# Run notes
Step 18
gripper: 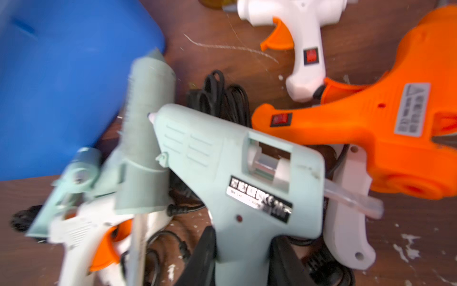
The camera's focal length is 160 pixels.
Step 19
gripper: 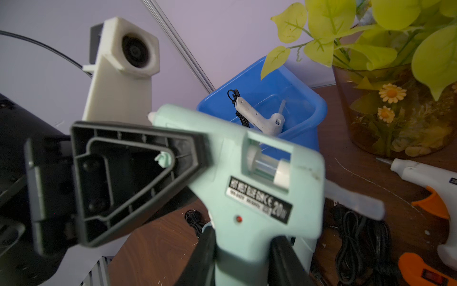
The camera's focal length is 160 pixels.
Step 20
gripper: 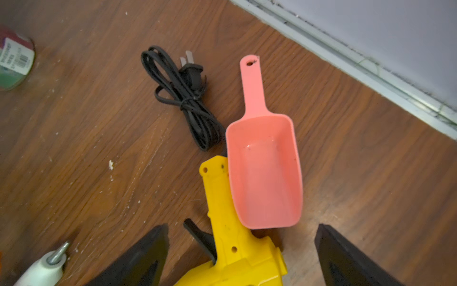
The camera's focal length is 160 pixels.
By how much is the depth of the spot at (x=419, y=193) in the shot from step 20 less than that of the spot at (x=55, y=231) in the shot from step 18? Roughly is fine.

3 cm

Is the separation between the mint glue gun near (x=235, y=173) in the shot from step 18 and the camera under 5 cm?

No

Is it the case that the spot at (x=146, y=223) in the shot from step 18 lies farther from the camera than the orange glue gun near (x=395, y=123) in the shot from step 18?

Yes

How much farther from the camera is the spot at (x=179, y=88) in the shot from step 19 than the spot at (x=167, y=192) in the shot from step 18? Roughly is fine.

56 cm

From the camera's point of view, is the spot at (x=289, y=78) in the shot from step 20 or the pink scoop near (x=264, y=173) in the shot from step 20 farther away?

The spot at (x=289, y=78) in the shot from step 20

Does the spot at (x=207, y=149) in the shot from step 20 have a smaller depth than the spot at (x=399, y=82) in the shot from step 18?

No

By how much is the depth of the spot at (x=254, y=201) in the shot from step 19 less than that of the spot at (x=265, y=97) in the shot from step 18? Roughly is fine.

10 cm

